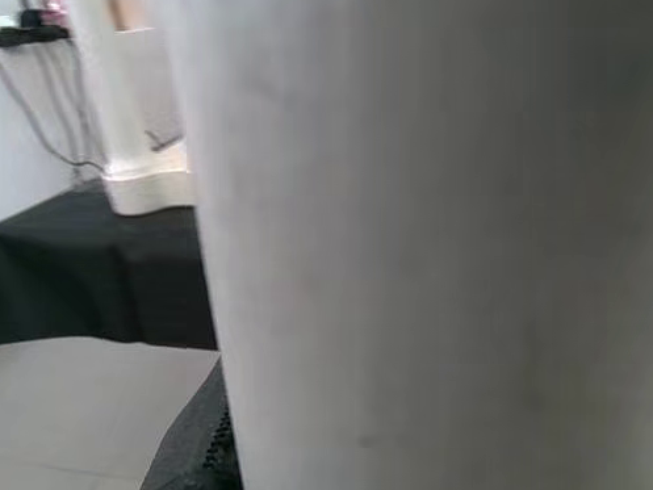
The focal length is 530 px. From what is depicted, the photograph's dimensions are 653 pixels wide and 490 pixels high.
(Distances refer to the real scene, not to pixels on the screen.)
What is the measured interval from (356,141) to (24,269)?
0.477 metres

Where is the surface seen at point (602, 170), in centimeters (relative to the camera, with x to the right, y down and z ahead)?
(2.3, -0.6, 4.4)

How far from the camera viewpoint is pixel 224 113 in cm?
5.1

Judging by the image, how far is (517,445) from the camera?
0.177 feet

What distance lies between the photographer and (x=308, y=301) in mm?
53

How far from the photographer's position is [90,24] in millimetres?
503

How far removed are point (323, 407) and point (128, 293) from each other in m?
0.402

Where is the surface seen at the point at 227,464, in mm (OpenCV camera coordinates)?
(-12, 26, 64)

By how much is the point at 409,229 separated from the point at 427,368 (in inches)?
0.56

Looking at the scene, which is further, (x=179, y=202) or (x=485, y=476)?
(x=179, y=202)

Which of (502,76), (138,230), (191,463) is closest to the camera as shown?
(502,76)

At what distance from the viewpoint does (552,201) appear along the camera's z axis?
0.147 ft

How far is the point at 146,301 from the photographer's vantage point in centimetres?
42.4

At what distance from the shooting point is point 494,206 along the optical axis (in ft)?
0.149

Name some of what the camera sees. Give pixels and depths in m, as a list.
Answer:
- leg (461, 234): 0.047 m

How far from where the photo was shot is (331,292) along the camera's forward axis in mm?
52

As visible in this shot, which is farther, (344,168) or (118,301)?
(118,301)
